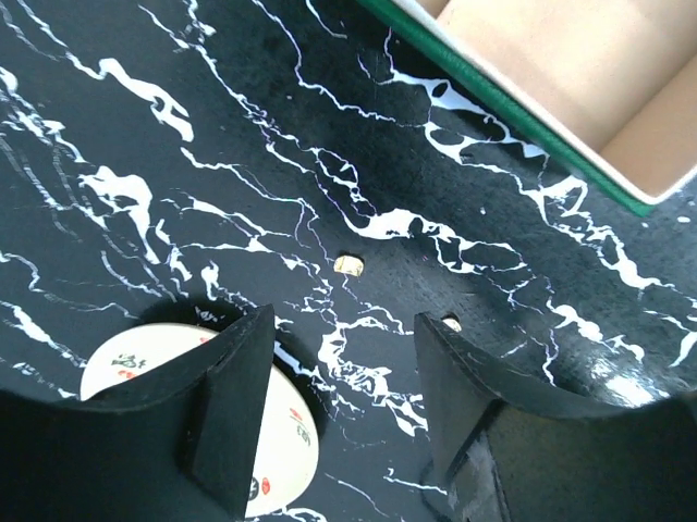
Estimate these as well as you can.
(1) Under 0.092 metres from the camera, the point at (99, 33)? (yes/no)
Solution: No.
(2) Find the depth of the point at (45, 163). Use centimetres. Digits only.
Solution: 22.2
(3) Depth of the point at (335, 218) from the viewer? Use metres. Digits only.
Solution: 0.209
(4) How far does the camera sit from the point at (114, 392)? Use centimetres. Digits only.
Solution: 7.2
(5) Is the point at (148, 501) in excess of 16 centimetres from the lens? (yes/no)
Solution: No.
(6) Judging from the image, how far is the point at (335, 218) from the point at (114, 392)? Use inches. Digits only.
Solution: 5.8
